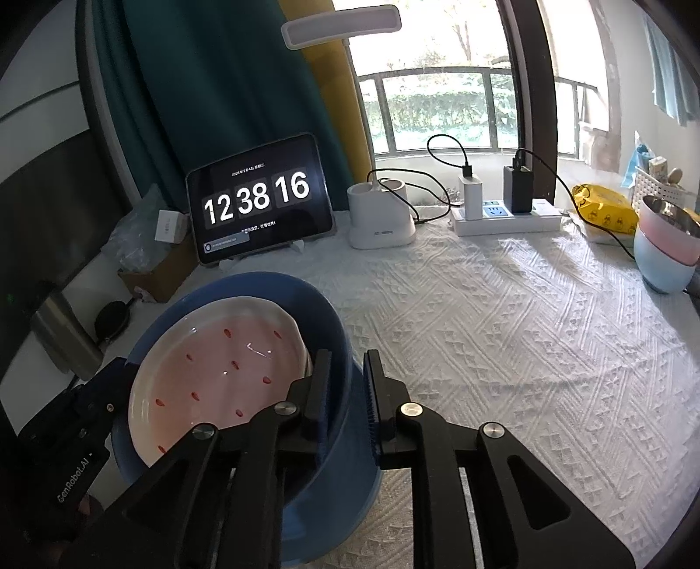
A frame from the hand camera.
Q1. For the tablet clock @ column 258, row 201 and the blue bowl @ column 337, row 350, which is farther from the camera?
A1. The tablet clock is the more distant one.

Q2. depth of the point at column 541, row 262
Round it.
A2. The depth is 11 inches.

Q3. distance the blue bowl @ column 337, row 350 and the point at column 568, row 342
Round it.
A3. approx 9 inches

